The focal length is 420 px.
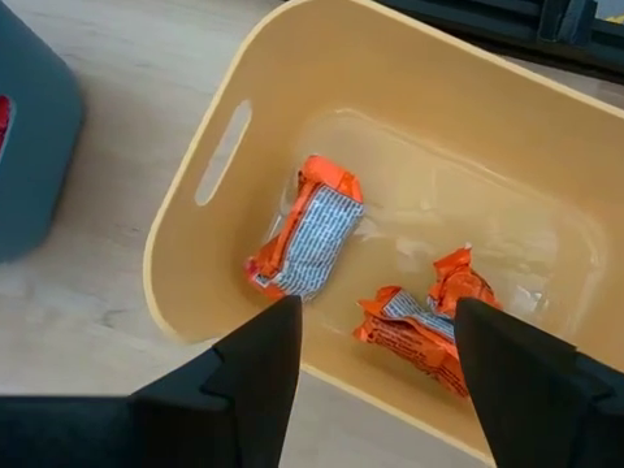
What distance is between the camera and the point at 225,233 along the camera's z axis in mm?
205

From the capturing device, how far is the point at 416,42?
15.6 cm

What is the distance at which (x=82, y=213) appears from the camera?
0.817 ft

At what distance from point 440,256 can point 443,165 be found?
48 millimetres

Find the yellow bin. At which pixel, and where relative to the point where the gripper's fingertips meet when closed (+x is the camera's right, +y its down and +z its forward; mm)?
(312, 78), offset (-18, -92, 90)

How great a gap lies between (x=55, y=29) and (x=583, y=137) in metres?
0.29

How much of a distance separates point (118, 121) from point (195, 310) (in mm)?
137

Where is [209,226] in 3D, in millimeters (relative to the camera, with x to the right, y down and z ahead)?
(-45, -3, 189)

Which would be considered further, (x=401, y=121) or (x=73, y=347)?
(x=73, y=347)

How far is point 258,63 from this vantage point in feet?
0.54

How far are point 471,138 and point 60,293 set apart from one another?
24.0 centimetres

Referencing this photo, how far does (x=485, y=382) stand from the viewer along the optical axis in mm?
85

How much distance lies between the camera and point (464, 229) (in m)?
0.22

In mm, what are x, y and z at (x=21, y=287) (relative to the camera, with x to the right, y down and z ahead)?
(-165, 31, 251)

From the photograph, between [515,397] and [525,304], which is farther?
[525,304]

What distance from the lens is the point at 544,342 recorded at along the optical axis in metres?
0.07

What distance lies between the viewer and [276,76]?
0.18 metres

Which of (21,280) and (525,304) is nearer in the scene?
(525,304)
